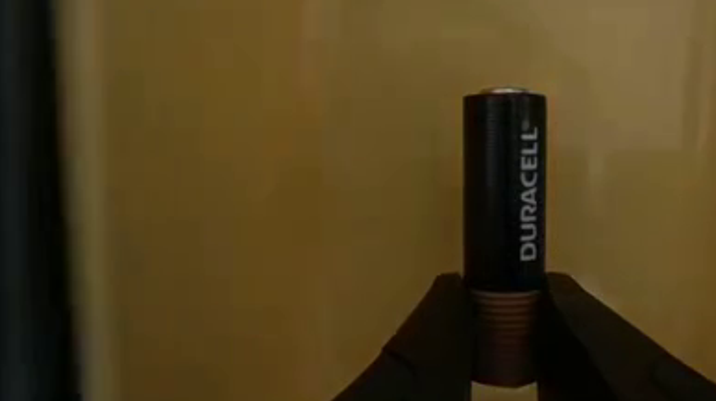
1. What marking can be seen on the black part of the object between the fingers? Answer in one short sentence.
The word DURACELL is printed on it in light letters.
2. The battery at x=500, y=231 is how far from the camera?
90 mm.
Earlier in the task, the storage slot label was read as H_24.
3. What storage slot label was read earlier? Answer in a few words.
Slot label H_24
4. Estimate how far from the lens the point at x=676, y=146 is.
110 mm.
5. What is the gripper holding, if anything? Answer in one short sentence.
The gripper is holding a battery between its two fingers.
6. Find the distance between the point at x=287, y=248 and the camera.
118 mm.
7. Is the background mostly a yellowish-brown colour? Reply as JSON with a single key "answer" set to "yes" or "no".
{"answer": "yes"}
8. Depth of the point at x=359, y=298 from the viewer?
123 mm.
